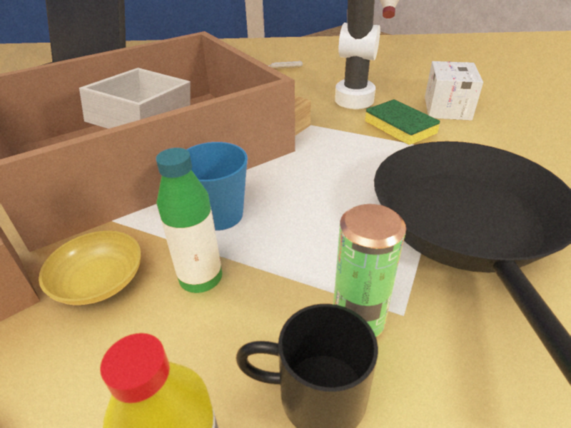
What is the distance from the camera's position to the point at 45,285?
0.436 m

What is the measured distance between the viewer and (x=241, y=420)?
347mm

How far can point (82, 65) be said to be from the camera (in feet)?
2.272

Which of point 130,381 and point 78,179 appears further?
point 78,179

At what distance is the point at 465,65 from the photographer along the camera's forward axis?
0.757 m

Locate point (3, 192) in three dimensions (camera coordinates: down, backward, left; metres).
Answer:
(-0.023, -0.456, 0.310)

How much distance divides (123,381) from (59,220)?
385 mm

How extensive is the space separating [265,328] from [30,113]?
0.561 meters

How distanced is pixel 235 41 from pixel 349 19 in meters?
0.509

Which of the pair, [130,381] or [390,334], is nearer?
[130,381]

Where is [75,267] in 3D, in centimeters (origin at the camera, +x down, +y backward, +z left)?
(6.2, -47.9, 24.4)

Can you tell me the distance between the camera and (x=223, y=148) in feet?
1.746

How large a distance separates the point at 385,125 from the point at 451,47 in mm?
497

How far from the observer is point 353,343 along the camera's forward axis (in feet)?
1.161

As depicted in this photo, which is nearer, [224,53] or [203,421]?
[203,421]

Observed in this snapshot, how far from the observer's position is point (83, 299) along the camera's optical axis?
415 mm

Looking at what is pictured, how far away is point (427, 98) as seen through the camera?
793mm
